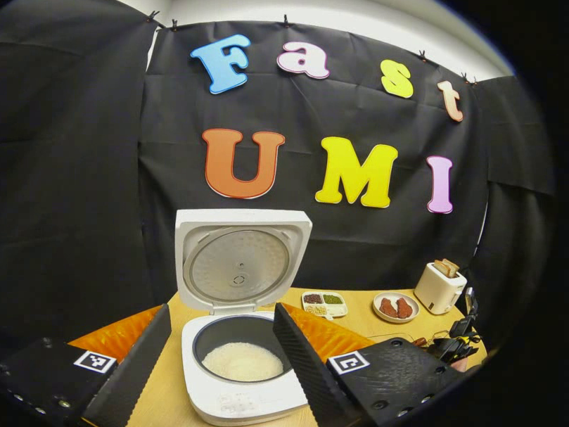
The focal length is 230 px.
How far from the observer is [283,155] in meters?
0.81

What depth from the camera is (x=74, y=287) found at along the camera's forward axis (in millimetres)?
448

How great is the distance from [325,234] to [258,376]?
2.077ft

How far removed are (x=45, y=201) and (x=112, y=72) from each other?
22.56 inches

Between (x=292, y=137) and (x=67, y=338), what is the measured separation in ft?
3.96

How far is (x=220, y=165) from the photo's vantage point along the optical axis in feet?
2.58

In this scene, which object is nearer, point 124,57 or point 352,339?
point 352,339

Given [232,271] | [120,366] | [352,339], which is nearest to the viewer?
[120,366]

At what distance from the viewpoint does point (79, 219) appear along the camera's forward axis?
1.570 ft

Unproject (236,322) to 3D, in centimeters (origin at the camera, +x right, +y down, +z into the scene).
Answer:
(-8.5, 25.5, 40.4)

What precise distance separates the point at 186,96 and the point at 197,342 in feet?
2.98

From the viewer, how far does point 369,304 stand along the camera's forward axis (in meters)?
0.69

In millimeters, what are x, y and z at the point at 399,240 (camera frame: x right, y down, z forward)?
(520, 131, 896)

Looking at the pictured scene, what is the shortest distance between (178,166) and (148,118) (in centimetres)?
26.9

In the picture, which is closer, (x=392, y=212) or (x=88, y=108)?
(x=88, y=108)

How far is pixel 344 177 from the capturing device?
83.8cm

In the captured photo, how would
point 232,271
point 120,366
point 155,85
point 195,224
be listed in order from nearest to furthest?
point 120,366
point 195,224
point 232,271
point 155,85

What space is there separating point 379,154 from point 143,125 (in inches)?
37.13

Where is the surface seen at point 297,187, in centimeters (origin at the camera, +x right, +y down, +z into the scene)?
(5.2, -10.9, 83.4)

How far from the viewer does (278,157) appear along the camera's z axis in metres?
0.81

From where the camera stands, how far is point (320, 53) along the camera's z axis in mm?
710

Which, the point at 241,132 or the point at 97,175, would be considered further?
the point at 241,132

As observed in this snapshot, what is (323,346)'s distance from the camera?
92mm
